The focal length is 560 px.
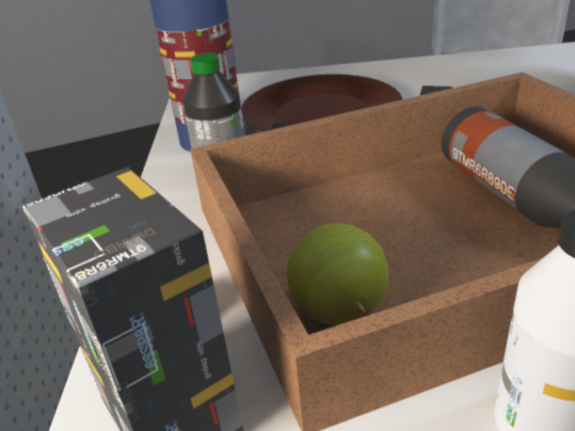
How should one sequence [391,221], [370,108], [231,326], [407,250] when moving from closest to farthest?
[231,326] → [407,250] → [391,221] → [370,108]

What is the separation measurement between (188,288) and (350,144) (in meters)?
0.365

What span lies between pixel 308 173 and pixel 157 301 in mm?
357

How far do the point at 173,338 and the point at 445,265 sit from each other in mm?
281

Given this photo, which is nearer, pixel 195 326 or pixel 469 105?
pixel 195 326

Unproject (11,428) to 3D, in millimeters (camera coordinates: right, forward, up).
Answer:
(-450, 908, -348)

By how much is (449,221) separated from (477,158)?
7.2cm

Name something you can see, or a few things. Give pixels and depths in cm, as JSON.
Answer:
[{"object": "plate", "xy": [314, 99], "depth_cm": 82.7}, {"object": "box", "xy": [141, 308], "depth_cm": 27.1}]

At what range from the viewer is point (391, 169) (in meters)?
0.638

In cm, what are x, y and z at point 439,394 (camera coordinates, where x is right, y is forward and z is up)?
(10.4, 38.3, -12.3)

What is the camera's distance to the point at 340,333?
33.6 cm

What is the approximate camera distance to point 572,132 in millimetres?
593

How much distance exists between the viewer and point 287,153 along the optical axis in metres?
0.589

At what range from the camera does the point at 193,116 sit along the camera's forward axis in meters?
0.594

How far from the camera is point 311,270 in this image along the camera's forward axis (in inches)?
15.78

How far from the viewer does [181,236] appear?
271 mm

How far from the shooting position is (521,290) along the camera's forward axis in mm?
305

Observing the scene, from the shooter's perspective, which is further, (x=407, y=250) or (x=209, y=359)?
(x=407, y=250)
